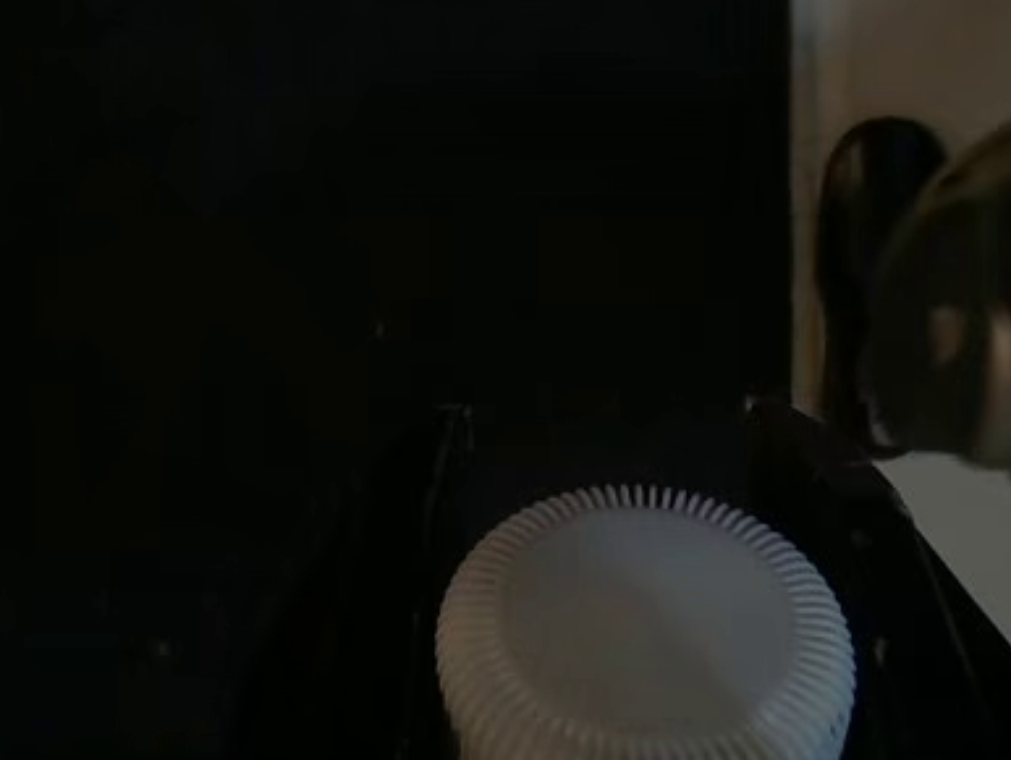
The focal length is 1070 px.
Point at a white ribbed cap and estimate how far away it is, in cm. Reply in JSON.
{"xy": [645, 656], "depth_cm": 6.8}
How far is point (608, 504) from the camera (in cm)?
8.0
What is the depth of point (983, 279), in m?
0.23
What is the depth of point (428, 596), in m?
0.08
